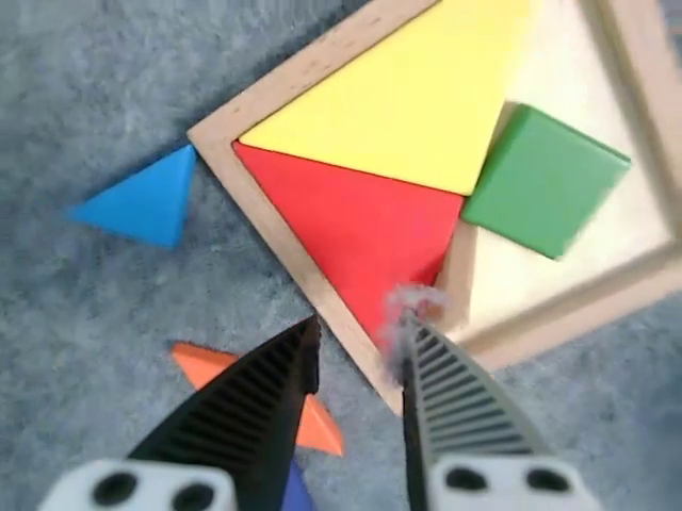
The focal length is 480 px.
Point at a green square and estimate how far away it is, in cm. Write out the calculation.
Location: (548, 175)
Opposite edges: (517, 241), (574, 130)
Span in the image = √((574 − 517)² + (241 − 130)²) = 125 px
Actual span ≈ 3.4 cm
Distance from the camera = focal length × actual span ÷ span in the image = 480 × 3.4 ÷ 125 = 13.1 cm
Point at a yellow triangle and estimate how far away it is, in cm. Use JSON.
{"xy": [408, 112], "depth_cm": 13.0}
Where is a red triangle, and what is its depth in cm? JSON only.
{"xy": [375, 233], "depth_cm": 14.6}
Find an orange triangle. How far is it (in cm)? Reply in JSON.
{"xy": [203, 364], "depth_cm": 17.3}
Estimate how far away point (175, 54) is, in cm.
13.7
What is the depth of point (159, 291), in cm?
17.2
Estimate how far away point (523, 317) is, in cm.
16.5
